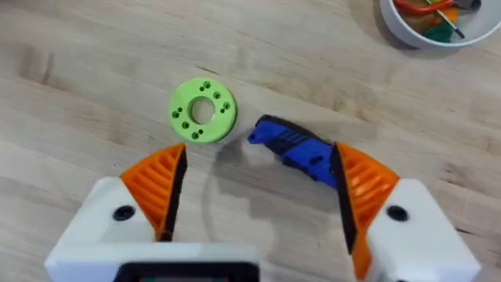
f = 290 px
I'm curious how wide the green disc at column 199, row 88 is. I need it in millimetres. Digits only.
89
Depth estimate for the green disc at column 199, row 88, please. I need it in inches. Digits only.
15.0
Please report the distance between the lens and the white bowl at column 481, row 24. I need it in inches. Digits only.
13.8
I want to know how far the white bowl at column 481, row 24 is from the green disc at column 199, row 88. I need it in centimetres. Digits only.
36.0
